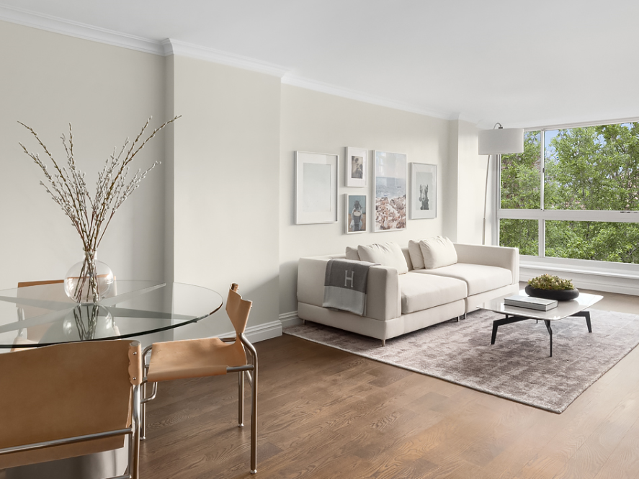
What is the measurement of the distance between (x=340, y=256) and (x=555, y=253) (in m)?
3.89

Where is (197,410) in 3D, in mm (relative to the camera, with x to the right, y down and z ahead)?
(-732, 1019, 3063)

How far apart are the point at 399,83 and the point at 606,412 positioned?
3.47 meters

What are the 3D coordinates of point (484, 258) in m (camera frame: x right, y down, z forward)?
(2.02, 0.23, 6.19)

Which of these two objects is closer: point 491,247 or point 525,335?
point 525,335

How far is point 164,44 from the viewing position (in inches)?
149

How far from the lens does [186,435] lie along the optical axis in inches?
108

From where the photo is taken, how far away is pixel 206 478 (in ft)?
7.71

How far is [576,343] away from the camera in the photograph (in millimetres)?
4418

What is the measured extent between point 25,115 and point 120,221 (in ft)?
3.06

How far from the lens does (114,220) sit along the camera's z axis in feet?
11.9

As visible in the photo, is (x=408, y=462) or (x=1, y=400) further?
(x=408, y=462)

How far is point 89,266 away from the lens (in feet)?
7.71

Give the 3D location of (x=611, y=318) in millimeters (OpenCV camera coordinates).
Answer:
(3033, 814, 5283)

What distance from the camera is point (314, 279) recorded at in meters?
4.83

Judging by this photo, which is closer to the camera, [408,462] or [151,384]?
[408,462]

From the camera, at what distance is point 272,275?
463 centimetres

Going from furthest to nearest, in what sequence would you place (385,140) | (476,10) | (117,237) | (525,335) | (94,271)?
(385,140) > (525,335) > (117,237) > (476,10) > (94,271)

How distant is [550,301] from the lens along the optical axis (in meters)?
4.38

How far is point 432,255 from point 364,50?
2660mm

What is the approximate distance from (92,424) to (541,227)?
23.9 ft

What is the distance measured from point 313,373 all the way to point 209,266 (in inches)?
47.1

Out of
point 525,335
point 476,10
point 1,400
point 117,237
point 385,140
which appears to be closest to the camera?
point 1,400
